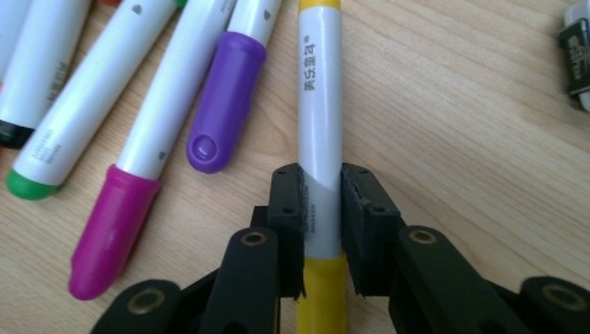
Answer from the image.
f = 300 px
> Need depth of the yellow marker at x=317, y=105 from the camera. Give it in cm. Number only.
8
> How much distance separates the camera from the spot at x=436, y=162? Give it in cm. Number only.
11
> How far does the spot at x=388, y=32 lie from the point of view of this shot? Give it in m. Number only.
0.11
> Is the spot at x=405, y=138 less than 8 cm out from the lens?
no
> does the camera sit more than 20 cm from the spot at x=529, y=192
no
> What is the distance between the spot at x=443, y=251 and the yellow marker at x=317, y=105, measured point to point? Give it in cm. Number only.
5
